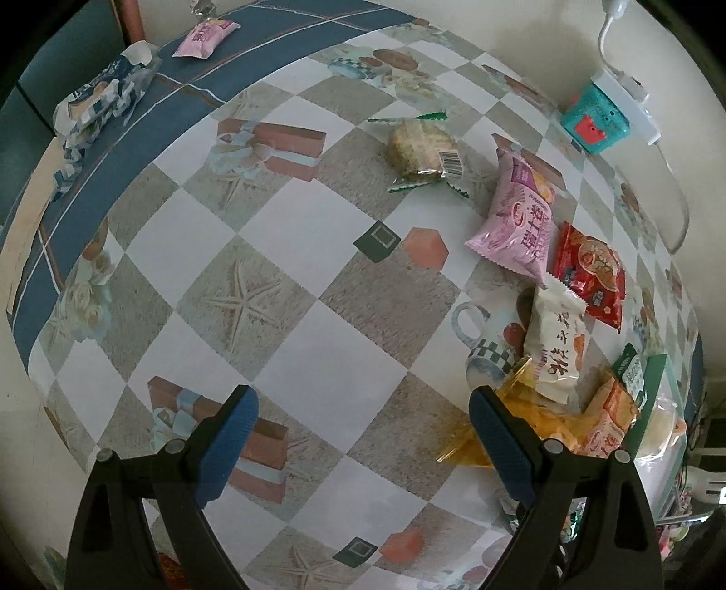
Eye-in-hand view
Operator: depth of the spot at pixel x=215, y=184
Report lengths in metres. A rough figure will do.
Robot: Estimated at 0.16 m.
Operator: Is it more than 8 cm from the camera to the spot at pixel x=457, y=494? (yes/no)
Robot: Yes
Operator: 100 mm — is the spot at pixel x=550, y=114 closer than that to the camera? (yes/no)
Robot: No
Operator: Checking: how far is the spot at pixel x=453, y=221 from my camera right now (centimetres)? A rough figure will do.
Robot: 18 cm, roughly.
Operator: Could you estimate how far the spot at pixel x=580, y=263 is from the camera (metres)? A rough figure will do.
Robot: The spot at pixel x=580, y=263 sits about 0.17 m away.
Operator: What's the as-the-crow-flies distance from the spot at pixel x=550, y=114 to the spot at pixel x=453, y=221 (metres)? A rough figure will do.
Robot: Estimated: 0.29 m.
